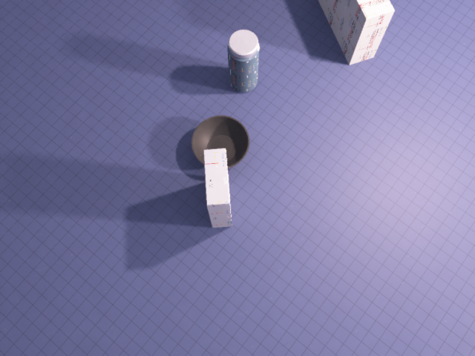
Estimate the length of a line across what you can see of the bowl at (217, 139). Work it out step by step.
True size ~ 11.6 cm
Opposite edges: (193, 135), (248, 145)
Size in pixels = sqrt((248 - 193)**2 + (145 - 135)**2) = 56 px
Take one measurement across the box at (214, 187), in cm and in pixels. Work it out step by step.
True size ~ 3.9 cm
Opposite edges: (206, 188), (229, 187)
Size in pixels = sqrt((229 - 206)**2 + (188 - 187)**2) = 23 px
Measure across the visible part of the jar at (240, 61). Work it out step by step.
True size ~ 5.9 cm
Opposite edges: (228, 61), (257, 61)
Size in pixels = 257 - 228 = 29 px
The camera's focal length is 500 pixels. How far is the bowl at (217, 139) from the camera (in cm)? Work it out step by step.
Distance from the camera = focal length * true size / size in pixels = 500 * 11.6 / 56 = 103.6 cm
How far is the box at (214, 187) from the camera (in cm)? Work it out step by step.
Distance from the camera = focal length * true size / size in pixels = 500 * 3.9 / 23 = 84.8 cm
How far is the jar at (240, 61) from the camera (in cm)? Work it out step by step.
Distance from the camera = focal length * true size / size in pixels = 500 * 5.9 / 29 = 101.7 cm
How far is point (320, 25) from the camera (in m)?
1.150
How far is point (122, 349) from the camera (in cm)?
92.9
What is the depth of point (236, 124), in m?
1.038
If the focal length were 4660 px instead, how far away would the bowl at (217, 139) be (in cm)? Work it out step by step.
Distance from the camera = focal length * true size / size in pixels = 4660 * 11.6 / 56 = 965.3 cm
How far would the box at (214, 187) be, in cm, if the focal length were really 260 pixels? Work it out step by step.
Distance from the camera = focal length * true size / size in pixels = 260 * 3.9 / 23 = 44.1 cm
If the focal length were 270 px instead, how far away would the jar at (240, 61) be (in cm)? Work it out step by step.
Distance from the camera = focal length * true size / size in pixels = 270 * 5.9 / 29 = 54.9 cm
